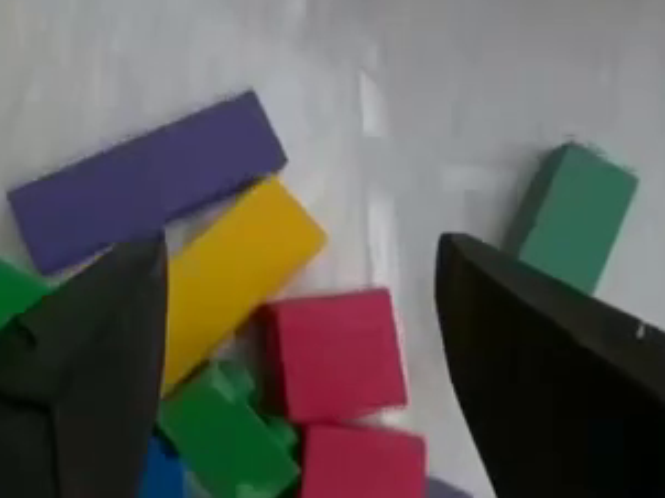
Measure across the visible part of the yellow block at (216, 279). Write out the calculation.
True span: about 2.5 cm
Endpoints: (183, 244), (248, 313)
Span in the image = sqrt((248 - 183)^2 + (313 - 244)^2) = 95 px
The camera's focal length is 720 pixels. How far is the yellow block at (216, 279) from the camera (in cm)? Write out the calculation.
Depth = focal length * true span / span in the image = 720 * 2.5 / 95 = 18.9 cm
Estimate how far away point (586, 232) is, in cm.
20.8
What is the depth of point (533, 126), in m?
0.232
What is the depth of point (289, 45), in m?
0.230
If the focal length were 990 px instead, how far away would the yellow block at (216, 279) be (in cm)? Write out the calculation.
Depth = focal length * true span / span in the image = 990 * 2.5 / 95 = 26.1 cm
